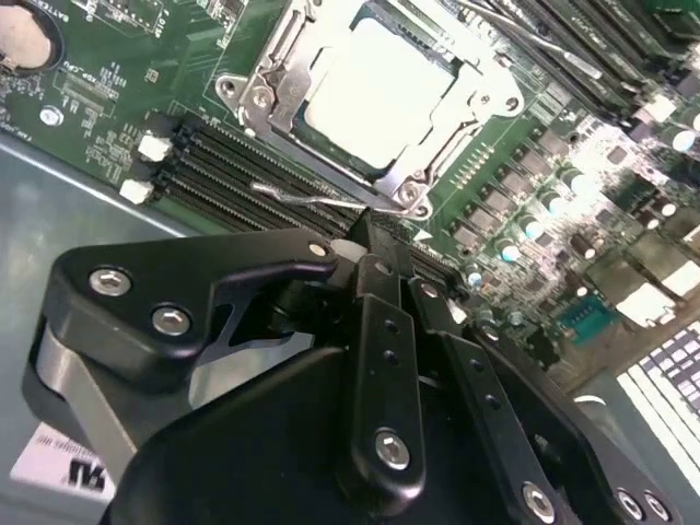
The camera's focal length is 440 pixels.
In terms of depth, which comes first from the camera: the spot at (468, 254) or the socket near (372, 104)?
Of the spot at (468, 254) and the socket near (372, 104), the lower depth value goes to the socket near (372, 104).
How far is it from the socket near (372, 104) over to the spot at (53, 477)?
distance from the socket near (372, 104) to the spot at (53, 477) is roughly 5.8 inches
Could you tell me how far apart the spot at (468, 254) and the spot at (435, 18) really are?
Taking depth into account, the spot at (468, 254) and the spot at (435, 18) are 4.1 inches apart.
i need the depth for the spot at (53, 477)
The camera is separated from the spot at (53, 477) by 3.9 inches.
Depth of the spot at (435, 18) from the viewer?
Relative to the camera, the spot at (435, 18) sits at a depth of 6.0 inches.
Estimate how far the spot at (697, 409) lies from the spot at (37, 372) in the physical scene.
The distance of the spot at (37, 372) from the spot at (697, 409) is about 8.8 inches.
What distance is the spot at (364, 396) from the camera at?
From the lens, the spot at (364, 396) is about 2.8 inches away.
